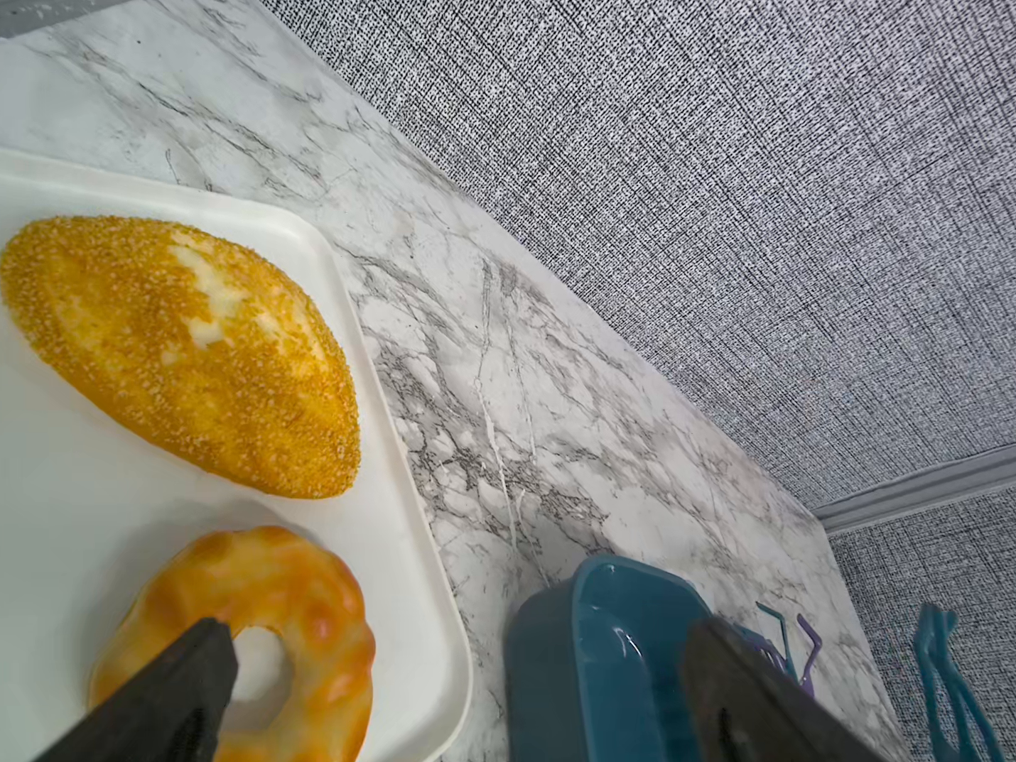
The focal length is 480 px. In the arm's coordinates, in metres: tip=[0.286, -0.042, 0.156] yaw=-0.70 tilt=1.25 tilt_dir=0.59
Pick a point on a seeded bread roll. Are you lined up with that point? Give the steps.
Seeded bread roll: pixel (163, 318)
Going straight down, the gripper lands at: (212, 709)
Offset right in the picture ≈ -0.069 m
Offset up in the picture ≈ 0.114 m
Picture right, in the arm's axes = (cos(yaw), sin(yaw)) = (cos(-0.70), sin(-0.70)) = (0.765, -0.644)
Picture up, in the arm's axes = (-sin(yaw), cos(yaw)) = (0.644, 0.765)
Move = offset right × picture right + offset up × picture up = -0.069 × (0.765, -0.644) + 0.114 × (0.644, 0.765) = (0.021, 0.132) m
Target = tip + move = (0.286, -0.042) + (0.021, 0.132) = (0.307, 0.090) m
Distance to move = √(0.021² + 0.132²) = 0.134 m
Lined up (within 0.02 m)? 0.134 ≥ 0.02, so no
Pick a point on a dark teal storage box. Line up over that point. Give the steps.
Dark teal storage box: pixel (575, 629)
Going straight down, the gripper lands at: (212, 709)
Offset right in the picture ≈ 0.146 m
Offset up in the picture ≈ 0.034 m
Picture right, in the arm's axes = (cos(yaw), sin(yaw)) = (cos(-0.70), sin(-0.70)) = (0.765, -0.644)
Picture up, in the arm's axes = (-sin(yaw), cos(yaw)) = (0.644, 0.765)
Move = offset right × picture right + offset up × picture up = 0.146 × (0.765, -0.644) + 0.034 × (0.644, 0.765) = (0.134, -0.068) m
Target = tip + move = (0.286, -0.042) + (0.134, -0.068) = (0.420, -0.110) m
Distance to move = √(0.134² + (-0.068)²) = 0.150 m
Already lined up (within 0.02 m)? 0.150 ≥ 0.02, so no
